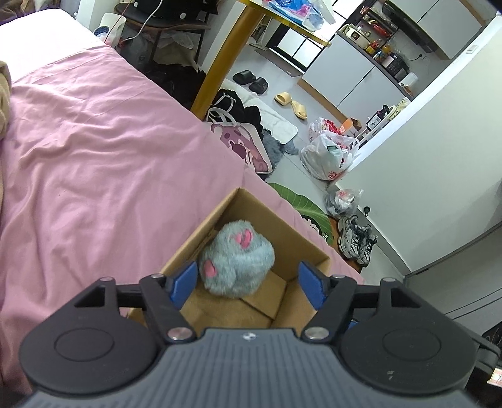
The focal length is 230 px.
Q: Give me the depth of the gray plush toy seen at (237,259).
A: 25.2 centimeters
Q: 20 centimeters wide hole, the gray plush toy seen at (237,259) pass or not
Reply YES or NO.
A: YES
